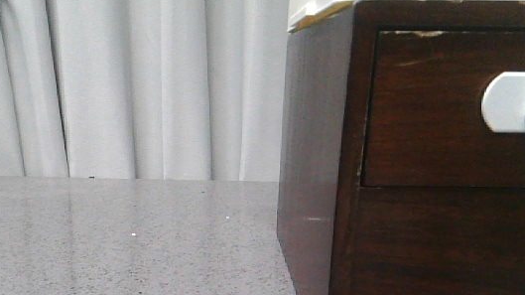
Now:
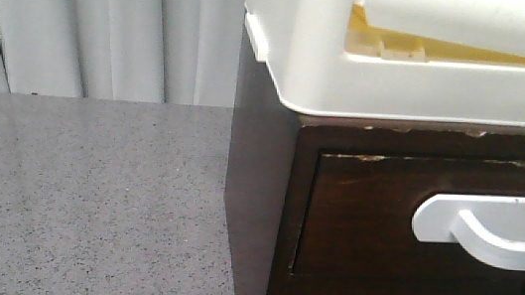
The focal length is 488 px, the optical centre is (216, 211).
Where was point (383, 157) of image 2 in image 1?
[441, 32]
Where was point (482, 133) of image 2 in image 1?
out of view
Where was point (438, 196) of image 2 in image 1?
[504, 73]
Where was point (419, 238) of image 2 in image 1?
[492, 128]
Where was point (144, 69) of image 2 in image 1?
[192, 147]
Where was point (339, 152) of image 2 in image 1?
[397, 28]
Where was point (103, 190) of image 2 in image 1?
[155, 230]
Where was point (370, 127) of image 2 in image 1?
out of view
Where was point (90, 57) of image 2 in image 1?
[144, 139]
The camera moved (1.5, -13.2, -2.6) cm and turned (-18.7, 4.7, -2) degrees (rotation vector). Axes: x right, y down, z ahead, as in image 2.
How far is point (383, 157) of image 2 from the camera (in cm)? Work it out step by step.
Match in image 1: (441, 32)
Lens distortion: small
Corrected for the turn = (441, 32) rotated by (18.7, -4.7, 2) degrees = (442, -160)
Shift in y = -160 − 157 = -317 px
Pixels from centre = -160 − 211 = -371 px
Depth = (focal length × move down − pixels from centre × move ahead) ÷ shift = (488 × (-13.2) − (-371) × (-2.6)) ÷ (-317) = (-6441.6 − 964.6) ÷ (-317) = -7406.2 ÷ (-317) = 23.4 cm
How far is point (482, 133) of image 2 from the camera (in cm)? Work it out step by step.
Match in image 1: out of view, so can't triangulate
Depth ≈ 23.2 cm
